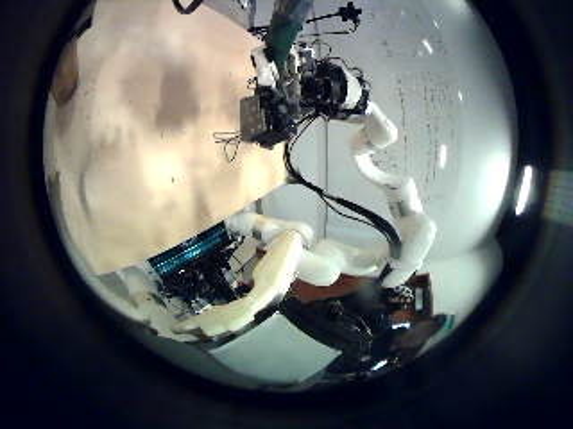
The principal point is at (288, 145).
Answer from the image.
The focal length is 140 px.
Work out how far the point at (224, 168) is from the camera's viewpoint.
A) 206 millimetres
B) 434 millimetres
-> B
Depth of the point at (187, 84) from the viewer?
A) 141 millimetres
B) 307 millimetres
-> B
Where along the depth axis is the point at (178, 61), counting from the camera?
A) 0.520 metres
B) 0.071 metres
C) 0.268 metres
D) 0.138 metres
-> C
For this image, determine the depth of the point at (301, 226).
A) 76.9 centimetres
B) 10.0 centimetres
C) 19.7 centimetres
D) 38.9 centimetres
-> D
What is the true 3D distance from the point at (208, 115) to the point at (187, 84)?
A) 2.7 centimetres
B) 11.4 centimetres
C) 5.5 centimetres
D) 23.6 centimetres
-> B
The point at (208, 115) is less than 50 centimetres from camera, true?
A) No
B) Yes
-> B
